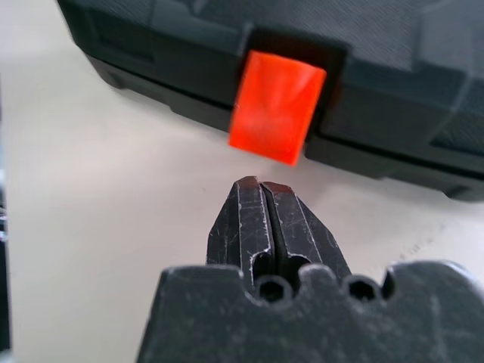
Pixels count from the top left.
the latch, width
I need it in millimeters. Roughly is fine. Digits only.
29
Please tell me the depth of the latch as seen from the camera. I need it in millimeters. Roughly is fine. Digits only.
109
